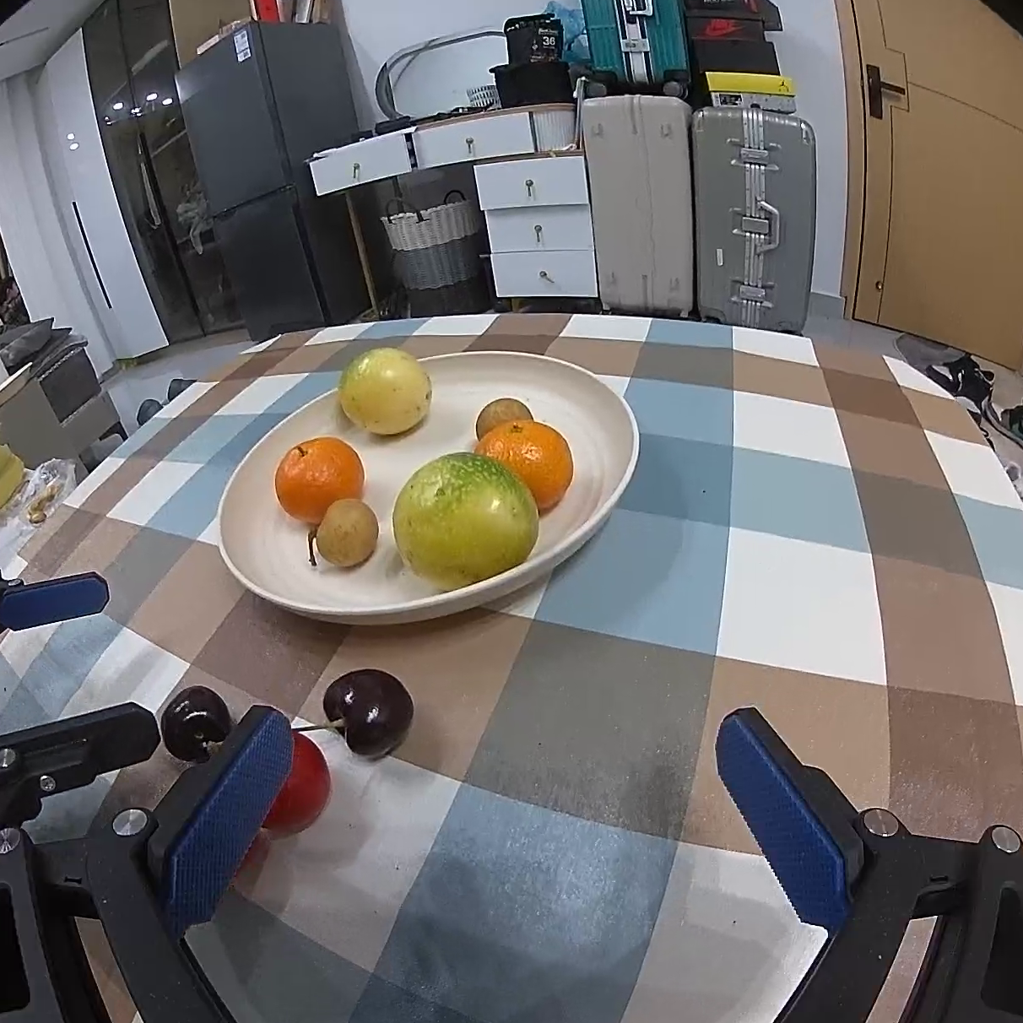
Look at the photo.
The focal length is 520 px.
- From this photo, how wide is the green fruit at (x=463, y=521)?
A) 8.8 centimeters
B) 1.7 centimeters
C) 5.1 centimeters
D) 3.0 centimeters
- C
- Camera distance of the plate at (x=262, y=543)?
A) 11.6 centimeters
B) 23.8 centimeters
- B
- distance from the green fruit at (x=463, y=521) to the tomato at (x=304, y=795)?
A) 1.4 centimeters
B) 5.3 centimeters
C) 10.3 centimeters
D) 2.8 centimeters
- C
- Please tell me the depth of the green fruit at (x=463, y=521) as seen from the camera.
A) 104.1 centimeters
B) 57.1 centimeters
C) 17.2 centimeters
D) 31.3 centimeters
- C
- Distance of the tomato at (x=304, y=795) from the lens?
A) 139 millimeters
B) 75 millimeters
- A
